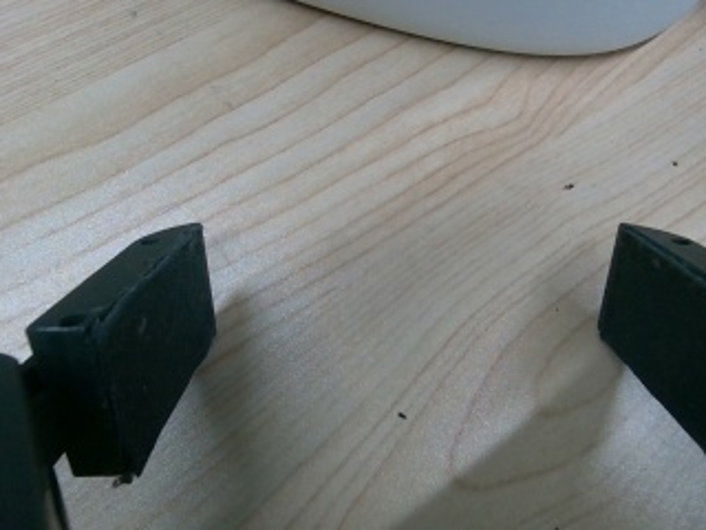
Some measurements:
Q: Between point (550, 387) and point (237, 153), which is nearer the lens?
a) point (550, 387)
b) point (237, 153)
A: a)
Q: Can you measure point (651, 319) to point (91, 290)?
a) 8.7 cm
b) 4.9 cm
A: a)
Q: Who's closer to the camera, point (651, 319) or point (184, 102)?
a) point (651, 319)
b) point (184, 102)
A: a)
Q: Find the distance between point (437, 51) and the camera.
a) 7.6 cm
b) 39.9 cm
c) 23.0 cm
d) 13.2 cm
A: d)
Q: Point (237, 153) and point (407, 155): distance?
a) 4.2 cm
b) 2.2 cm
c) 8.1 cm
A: a)
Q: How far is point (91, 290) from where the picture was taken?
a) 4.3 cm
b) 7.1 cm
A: b)
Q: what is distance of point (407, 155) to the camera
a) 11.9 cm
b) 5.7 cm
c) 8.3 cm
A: a)
